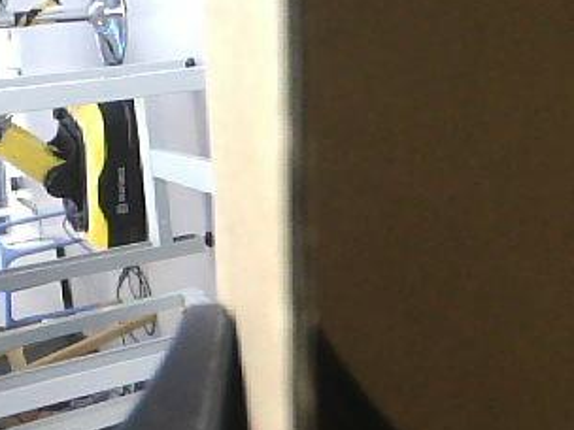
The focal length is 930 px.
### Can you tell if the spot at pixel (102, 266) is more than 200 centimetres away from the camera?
Yes

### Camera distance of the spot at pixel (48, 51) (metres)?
3.724 metres

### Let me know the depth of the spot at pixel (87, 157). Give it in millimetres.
2802 millimetres

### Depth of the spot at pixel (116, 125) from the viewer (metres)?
2.795 metres

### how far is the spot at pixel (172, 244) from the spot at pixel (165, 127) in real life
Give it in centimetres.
31.6 centimetres

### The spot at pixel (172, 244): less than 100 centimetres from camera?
No

